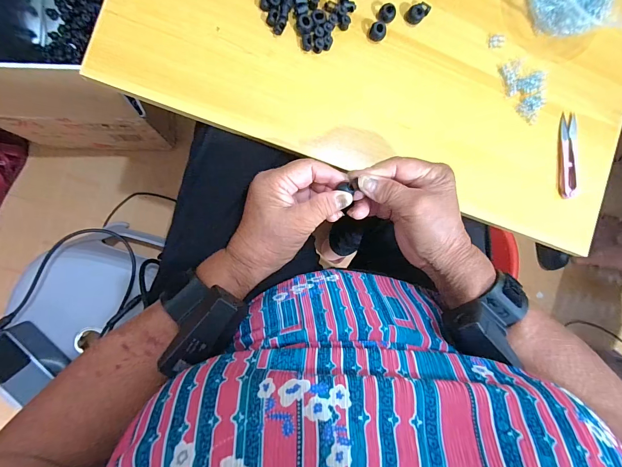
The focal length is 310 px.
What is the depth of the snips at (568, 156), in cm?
37.5
